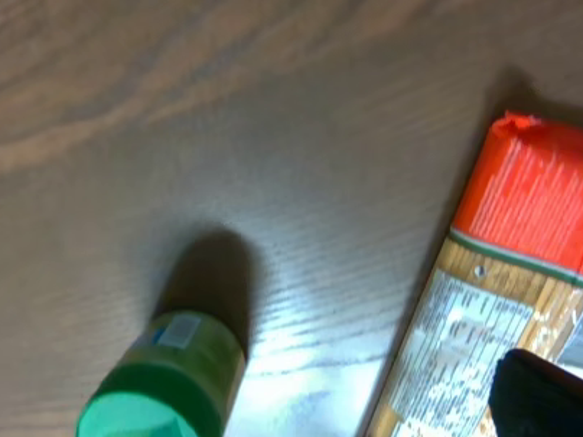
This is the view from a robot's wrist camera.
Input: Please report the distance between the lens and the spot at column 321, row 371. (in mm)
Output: Approximately 277mm
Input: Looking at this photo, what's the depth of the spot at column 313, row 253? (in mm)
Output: Approximately 258mm
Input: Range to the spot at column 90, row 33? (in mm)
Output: Approximately 238mm
